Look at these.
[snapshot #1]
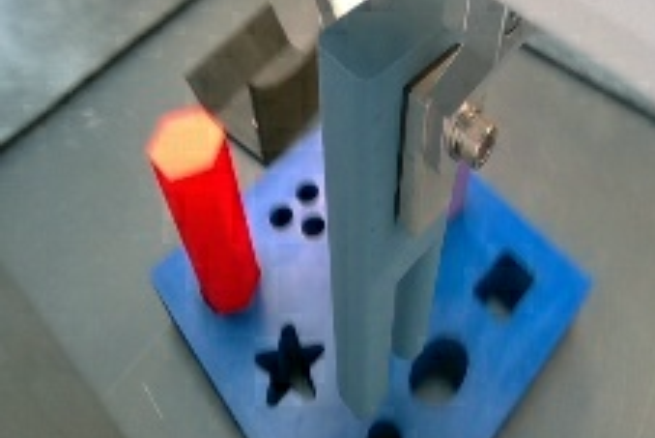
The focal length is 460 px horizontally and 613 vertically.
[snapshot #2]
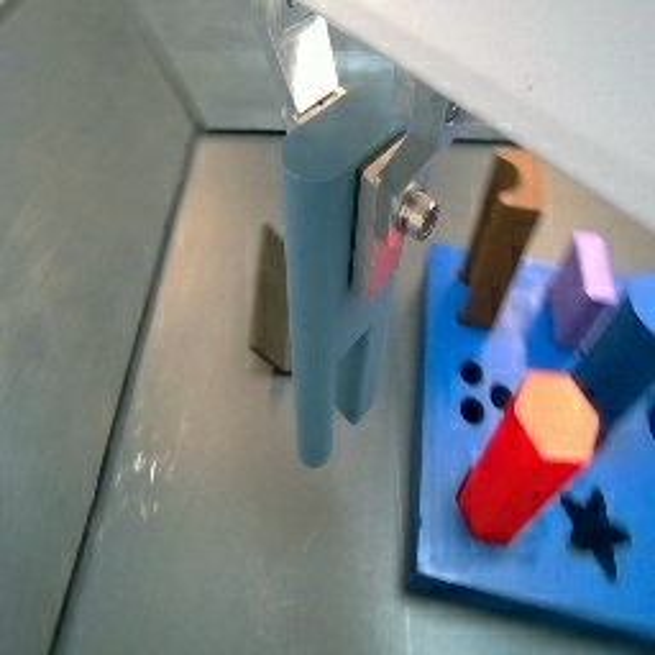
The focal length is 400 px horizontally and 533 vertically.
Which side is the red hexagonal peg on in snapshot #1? Left.
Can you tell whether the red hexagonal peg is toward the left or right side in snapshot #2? Right.
